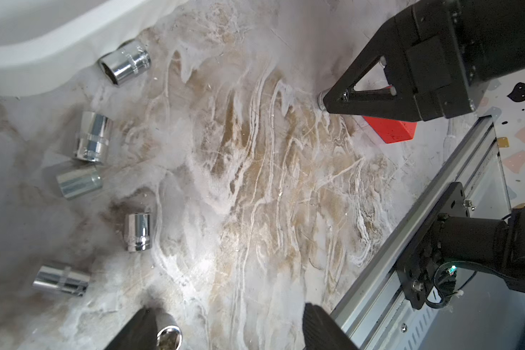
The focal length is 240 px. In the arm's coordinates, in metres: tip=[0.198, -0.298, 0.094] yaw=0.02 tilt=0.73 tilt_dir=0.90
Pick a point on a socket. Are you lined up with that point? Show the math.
Socket: at (168, 335)
Where the gripper would land if lowered vertically: (172, 269)
Error right in the picture ≈ -0.009 m
Error up in the picture ≈ -0.028 m
Picture right, in the arm's axes = (cos(yaw), sin(yaw)) = (cos(0.02), sin(0.02)) = (1.000, 0.020)
Picture up, in the arm's axes = (-sin(yaw), cos(yaw)) = (-0.020, 1.000)
Move = error right · picture right + error up · picture up = -0.009 · (1.000, 0.020) + (-0.028) · (-0.020, 1.000) = (-0.008, -0.028) m
New position = tip + move = (0.198, -0.298) + (-0.008, -0.028) = (0.190, -0.326) m
Length of the move = √((-0.008)² + (-0.028)²) = 0.029 m
Lined up (within 0.02 m)? 0.029 ≥ 0.02, so no
